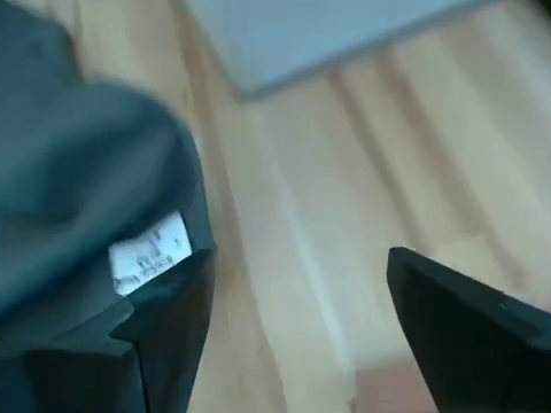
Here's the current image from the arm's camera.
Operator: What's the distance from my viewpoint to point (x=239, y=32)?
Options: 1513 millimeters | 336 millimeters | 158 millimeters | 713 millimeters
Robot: 336 millimeters
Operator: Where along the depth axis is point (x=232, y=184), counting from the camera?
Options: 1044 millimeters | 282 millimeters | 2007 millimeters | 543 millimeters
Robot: 282 millimeters
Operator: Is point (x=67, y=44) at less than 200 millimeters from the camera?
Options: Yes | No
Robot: No
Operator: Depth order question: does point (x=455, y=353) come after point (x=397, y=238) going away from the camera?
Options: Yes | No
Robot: No
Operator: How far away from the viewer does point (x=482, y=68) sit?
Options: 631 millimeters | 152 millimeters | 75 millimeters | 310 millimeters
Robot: 310 millimeters
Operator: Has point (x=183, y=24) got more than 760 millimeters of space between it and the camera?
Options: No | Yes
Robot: No
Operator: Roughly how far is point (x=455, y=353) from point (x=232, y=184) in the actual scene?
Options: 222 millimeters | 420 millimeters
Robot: 222 millimeters
